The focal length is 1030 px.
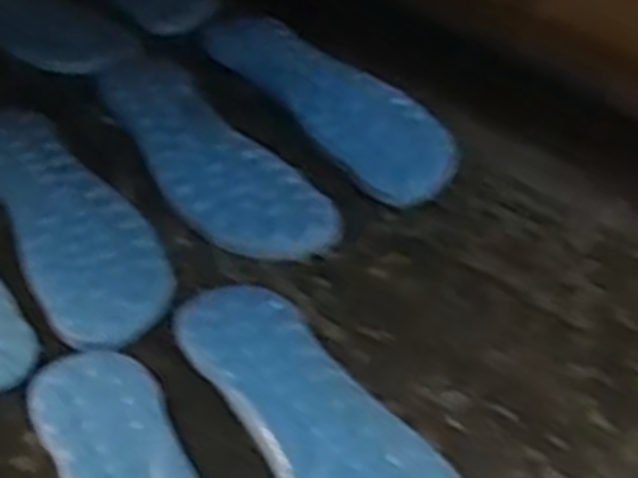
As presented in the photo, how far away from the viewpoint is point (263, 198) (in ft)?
2.10

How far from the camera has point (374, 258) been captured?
61.0 cm

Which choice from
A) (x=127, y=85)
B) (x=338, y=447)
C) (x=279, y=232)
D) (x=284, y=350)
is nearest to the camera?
(x=338, y=447)

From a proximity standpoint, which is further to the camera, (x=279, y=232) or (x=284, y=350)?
(x=279, y=232)

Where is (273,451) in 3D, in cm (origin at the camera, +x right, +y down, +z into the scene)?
(-2.2, 10.1, 48.9)

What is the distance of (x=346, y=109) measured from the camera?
2.366 feet

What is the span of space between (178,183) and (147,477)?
225mm

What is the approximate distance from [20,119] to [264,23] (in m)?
0.22

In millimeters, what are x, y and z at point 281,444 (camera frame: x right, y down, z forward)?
(-18, 98, 492)

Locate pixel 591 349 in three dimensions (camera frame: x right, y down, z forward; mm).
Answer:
(136, 58, 562)

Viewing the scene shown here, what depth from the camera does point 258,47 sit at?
79.5cm

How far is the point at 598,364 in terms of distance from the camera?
55.3 centimetres

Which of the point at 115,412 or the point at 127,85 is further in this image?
the point at 127,85

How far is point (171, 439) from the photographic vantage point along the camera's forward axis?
494 mm

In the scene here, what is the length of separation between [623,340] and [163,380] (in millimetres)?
238

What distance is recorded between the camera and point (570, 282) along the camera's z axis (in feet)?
1.97

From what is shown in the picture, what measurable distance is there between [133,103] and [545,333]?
0.32 metres

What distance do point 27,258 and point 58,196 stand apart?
0.200 ft

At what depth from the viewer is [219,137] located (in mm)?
688

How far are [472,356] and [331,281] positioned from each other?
0.09 m

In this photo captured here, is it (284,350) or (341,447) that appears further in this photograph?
(284,350)

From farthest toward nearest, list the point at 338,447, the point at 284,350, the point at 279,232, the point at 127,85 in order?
the point at 127,85
the point at 279,232
the point at 284,350
the point at 338,447

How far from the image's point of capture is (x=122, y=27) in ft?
2.64
